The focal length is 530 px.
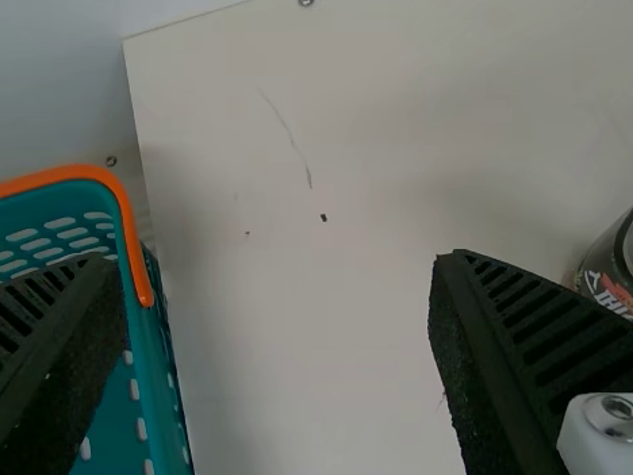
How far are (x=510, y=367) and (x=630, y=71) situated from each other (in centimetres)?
41.0

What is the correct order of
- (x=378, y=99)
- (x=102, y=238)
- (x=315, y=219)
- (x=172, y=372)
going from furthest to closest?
(x=102, y=238) → (x=378, y=99) → (x=315, y=219) → (x=172, y=372)

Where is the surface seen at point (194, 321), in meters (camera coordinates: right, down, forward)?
(-0.087, 0.059, 0.377)

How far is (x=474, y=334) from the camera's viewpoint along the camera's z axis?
93mm

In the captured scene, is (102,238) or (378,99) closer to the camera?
(378,99)

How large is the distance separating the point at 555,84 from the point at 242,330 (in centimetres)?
30.2

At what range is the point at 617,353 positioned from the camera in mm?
83

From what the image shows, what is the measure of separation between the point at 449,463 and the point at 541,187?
200 mm

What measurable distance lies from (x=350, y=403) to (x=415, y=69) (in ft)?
0.86

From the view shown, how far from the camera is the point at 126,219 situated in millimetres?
338

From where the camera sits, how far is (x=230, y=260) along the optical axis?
389 mm

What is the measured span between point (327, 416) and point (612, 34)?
1.203 ft

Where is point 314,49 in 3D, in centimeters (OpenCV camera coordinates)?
(-0.2, -15.9, 44.1)

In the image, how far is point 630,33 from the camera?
413 mm

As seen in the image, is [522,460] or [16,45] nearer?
[522,460]

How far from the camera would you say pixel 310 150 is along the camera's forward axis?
0.41m

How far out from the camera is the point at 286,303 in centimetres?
37.3

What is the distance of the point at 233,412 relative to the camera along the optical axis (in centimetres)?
35.4

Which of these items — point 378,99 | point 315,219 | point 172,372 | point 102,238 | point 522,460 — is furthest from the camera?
point 102,238

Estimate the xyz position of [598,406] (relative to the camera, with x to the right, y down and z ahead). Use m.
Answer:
(0.036, 0.022, 0.068)

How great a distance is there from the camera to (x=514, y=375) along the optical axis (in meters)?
0.08

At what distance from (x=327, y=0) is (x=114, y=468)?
0.46 m

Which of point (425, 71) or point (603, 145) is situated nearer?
point (603, 145)
